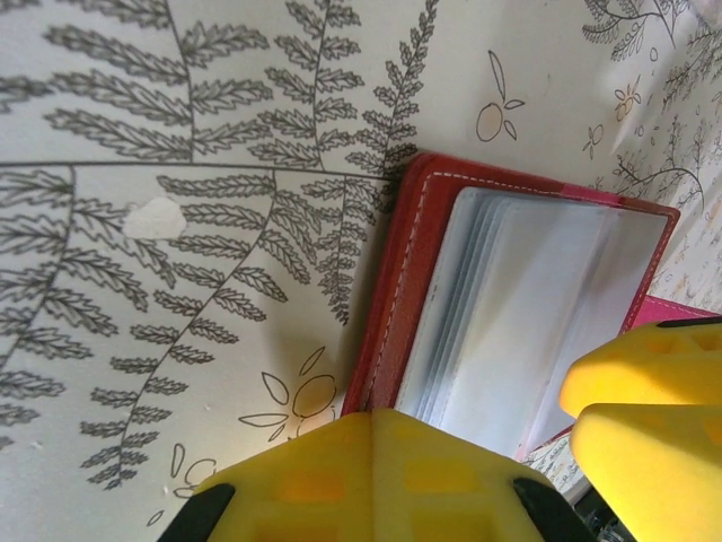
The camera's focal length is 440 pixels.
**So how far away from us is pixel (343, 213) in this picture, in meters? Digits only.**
0.076

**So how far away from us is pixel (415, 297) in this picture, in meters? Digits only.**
0.085

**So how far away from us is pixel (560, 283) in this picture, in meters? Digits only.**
0.116

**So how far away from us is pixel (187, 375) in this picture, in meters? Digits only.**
0.068

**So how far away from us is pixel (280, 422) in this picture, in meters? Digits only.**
0.086

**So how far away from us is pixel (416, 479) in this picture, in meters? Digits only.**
0.072

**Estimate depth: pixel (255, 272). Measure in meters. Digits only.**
0.069

